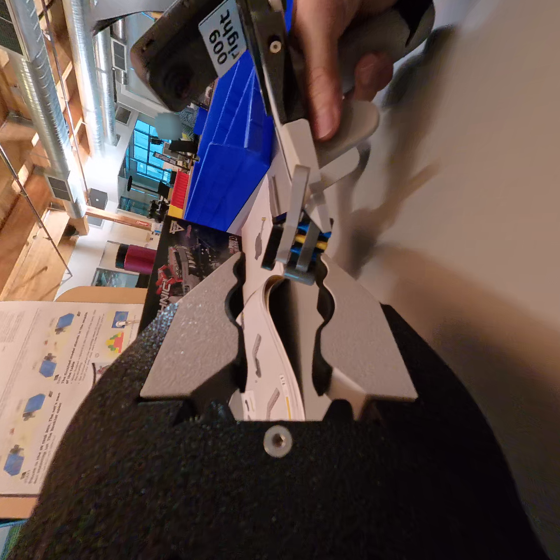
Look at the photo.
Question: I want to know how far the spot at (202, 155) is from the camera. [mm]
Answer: roughly 607 millimetres

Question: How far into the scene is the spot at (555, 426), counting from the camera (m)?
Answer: roughly 0.083 metres

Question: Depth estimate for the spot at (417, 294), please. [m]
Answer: roughly 0.135 metres

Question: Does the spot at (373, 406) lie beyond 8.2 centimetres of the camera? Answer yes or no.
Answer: no

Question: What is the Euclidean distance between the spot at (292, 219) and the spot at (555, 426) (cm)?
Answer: roughly 14.2 centimetres

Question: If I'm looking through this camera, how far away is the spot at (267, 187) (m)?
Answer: roughly 0.360 metres

